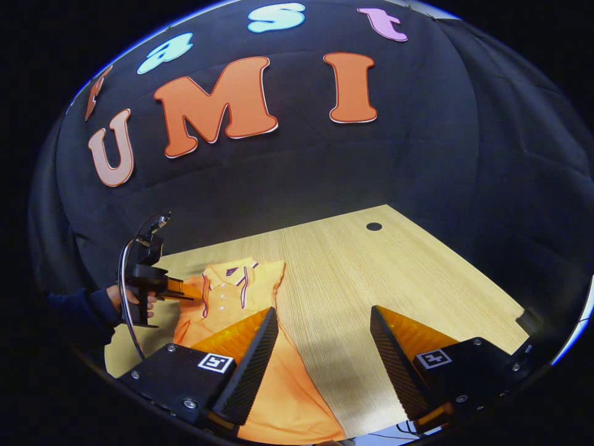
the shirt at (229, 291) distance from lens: 43.6 cm.
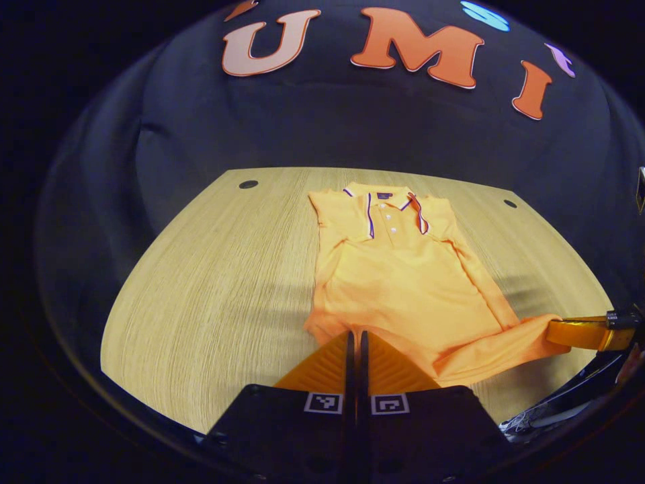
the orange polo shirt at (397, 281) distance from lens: 29.2 cm.
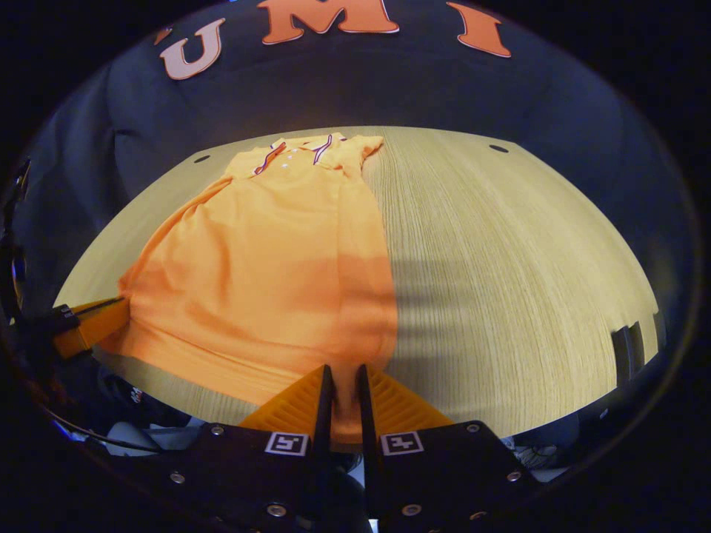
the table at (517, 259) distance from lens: 20.1 cm.
